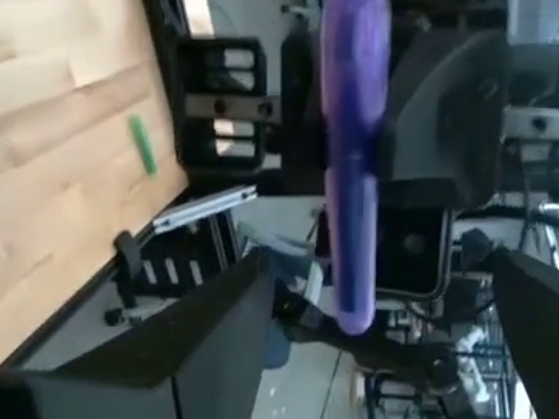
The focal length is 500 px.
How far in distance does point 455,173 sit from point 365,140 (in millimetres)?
59

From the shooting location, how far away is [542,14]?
149.28 inches

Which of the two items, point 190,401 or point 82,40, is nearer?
point 190,401

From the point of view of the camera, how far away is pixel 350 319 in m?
0.131

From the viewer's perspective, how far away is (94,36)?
0.590 meters

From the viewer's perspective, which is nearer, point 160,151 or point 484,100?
point 484,100

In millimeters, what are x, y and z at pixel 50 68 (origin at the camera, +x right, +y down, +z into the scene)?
(-231, -144, 531)

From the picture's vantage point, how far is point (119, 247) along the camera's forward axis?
0.632 metres

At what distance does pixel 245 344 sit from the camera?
0.281ft

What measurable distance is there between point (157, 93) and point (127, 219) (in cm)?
18.3

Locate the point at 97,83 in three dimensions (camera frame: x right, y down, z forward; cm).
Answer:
(-20.6, -14.5, 59.7)

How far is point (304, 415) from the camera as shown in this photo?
431.9 cm

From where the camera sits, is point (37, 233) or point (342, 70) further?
point (37, 233)

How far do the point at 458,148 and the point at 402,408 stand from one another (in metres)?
6.285

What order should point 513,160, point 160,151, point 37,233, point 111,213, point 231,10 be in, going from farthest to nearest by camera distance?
point 231,10 > point 160,151 > point 111,213 > point 37,233 > point 513,160

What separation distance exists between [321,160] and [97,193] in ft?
1.733

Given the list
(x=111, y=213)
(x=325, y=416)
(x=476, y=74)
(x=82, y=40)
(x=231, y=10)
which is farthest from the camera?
(x=325, y=416)

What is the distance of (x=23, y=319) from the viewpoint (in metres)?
0.509

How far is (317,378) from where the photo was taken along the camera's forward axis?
4693 mm

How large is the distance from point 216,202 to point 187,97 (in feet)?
1.739

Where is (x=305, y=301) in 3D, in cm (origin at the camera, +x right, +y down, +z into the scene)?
(4.7, 15.4, 85.0)

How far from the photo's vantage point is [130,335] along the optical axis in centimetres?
7.1
